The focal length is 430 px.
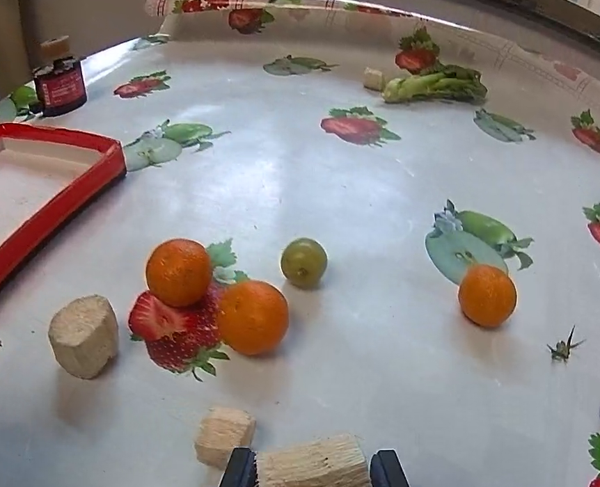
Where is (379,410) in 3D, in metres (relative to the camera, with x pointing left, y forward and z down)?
(-0.037, 0.185, 0.076)

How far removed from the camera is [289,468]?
0.098 meters

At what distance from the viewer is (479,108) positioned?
1.609ft

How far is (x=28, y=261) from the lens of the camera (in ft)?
0.807

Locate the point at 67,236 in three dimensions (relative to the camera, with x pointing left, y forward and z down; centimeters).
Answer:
(15.9, 26.5, -1.3)

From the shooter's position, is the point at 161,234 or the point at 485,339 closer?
the point at 485,339

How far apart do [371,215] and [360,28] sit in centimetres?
41.0

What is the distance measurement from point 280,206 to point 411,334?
127 mm

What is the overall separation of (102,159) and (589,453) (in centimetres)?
35.8

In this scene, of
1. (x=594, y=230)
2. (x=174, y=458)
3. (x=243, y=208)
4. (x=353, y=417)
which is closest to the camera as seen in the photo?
(x=174, y=458)

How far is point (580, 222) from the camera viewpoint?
32.9 centimetres

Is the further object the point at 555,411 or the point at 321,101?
the point at 321,101

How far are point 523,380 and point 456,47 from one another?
0.506 meters

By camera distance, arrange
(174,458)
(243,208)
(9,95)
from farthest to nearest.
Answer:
(9,95) > (243,208) > (174,458)

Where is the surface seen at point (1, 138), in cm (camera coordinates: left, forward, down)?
(30.4, 36.1, -13.1)

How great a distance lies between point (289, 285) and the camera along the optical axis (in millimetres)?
240

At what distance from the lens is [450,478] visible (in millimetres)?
160

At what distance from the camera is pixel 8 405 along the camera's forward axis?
0.170 metres

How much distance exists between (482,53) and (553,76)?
106 mm

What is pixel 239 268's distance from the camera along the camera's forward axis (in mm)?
247

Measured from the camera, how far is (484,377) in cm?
20.1

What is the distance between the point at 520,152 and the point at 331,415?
1.212 feet

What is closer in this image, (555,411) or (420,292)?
(555,411)
